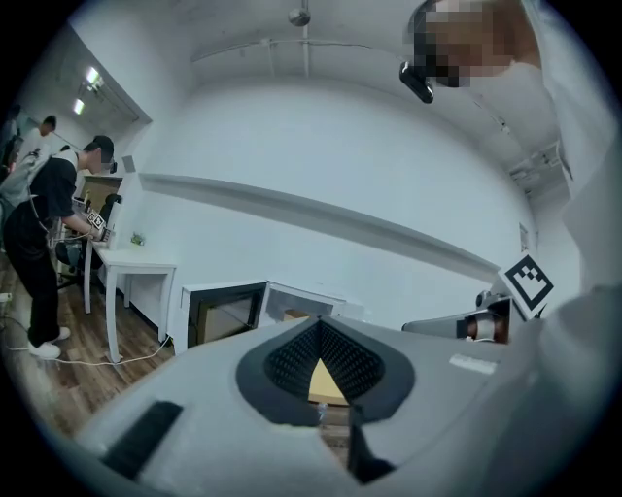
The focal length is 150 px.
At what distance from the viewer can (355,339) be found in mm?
74

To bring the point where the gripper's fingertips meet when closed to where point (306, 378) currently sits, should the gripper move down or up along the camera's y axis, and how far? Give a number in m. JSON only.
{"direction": "down", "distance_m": 0.044}

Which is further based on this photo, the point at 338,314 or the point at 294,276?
the point at 294,276

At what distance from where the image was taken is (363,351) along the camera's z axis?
6.4 cm

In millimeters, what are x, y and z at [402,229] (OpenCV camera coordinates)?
(596, -115, 888)

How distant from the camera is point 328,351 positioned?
0.095 metres

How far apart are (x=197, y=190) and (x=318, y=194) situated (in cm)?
110.8

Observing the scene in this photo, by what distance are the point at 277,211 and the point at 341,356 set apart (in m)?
1.042

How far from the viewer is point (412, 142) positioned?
89.2 cm

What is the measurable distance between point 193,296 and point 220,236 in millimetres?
909

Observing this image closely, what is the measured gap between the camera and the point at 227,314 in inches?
15.32

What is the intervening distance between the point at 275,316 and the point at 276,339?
71.2 cm

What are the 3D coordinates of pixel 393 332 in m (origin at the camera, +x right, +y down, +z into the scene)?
(0.051, 0.055, 0.079)

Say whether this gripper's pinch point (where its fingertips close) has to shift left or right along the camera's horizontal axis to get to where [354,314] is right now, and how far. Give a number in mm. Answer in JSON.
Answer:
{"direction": "right", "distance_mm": 154}

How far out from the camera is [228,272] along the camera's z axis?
0.986 metres

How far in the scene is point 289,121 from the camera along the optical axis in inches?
37.76

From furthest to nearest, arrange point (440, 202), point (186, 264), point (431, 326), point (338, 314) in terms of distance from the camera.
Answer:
point (186, 264) > point (440, 202) > point (338, 314) > point (431, 326)

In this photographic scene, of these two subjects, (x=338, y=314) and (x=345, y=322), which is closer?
(x=345, y=322)

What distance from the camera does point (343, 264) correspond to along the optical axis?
38.28 inches

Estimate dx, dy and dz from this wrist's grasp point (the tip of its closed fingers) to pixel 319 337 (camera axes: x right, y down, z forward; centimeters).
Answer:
(-0.4, 1.5, -0.9)

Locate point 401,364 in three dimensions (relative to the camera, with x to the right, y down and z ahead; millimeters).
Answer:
(38, 51, 47)

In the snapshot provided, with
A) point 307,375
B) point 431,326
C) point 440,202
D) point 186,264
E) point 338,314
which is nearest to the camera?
point 307,375

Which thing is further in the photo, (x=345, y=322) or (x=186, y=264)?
(x=186, y=264)

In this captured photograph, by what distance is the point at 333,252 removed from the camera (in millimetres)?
983

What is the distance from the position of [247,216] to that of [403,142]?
134.5 centimetres

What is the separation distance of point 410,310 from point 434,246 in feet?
1.734

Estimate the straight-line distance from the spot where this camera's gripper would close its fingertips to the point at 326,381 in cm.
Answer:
47.9
